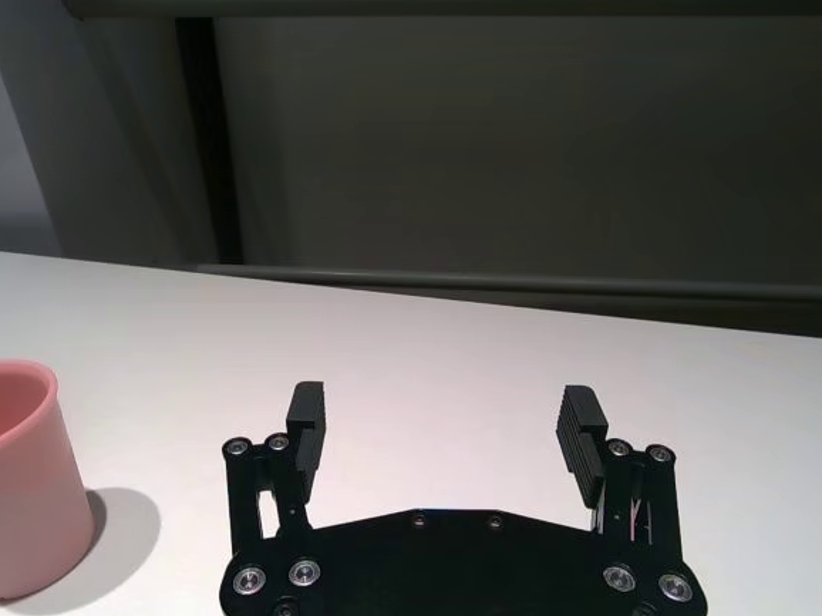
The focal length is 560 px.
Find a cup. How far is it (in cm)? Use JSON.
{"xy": [2, 474], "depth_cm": 20.5}
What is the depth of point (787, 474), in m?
0.30
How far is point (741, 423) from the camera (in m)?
0.34
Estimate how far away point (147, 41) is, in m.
0.75
